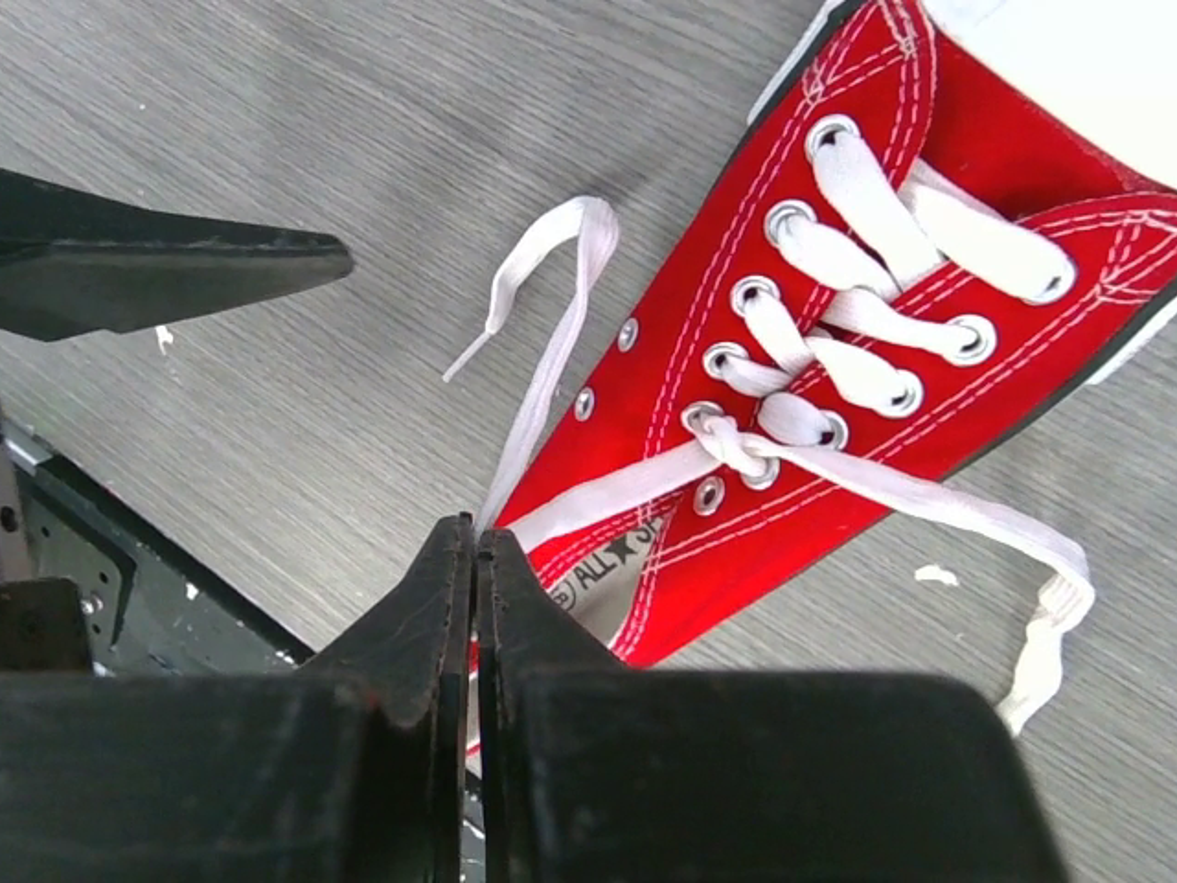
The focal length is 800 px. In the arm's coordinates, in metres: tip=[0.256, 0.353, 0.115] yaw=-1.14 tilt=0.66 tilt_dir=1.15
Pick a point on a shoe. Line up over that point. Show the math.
Shoe: pixel (977, 210)
Going straight down, the gripper lands at: (581, 435)
Gap right in the picture ≈ 0.074 m
Gap up in the picture ≈ 0.057 m
Picture right, in the arm's axes = (cos(yaw), sin(yaw)) = (cos(-1.14), sin(-1.14)) = (0.418, -0.909)
Picture up, in the arm's axes = (-sin(yaw), cos(yaw)) = (0.909, 0.418)
Move = gap right × picture right + gap up × picture up = 0.074 × (0.418, -0.909) + 0.057 × (0.909, 0.418) = (0.083, -0.043) m
Target = tip + move = (0.256, 0.353) + (0.083, -0.043) = (0.339, 0.310) m
Distance to move = √(0.083² + (-0.043)²) = 0.093 m
Lined up before moving (within 0.02 m)? 0.093 ≥ 0.02, so no
